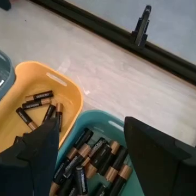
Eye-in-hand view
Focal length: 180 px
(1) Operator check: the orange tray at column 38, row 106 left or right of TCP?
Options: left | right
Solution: left
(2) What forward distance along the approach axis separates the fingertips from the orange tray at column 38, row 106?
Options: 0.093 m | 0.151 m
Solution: 0.151 m
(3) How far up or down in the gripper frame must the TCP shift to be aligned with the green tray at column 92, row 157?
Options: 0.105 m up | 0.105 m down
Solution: 0.105 m down
